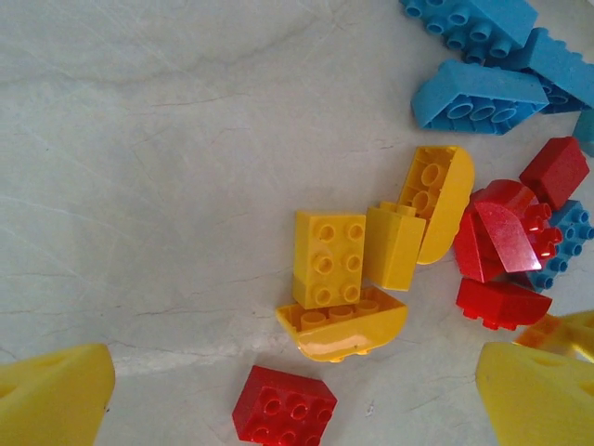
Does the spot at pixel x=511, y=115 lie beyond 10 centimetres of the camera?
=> Yep
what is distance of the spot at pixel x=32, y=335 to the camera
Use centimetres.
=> I'd estimate 15.9 centimetres.
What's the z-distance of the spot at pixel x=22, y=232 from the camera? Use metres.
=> The spot at pixel x=22, y=232 sits about 0.151 metres away.
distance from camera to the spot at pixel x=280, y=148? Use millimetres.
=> Approximately 184 millimetres.
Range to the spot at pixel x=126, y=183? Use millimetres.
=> Approximately 162 millimetres.
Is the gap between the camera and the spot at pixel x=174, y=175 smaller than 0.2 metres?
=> Yep
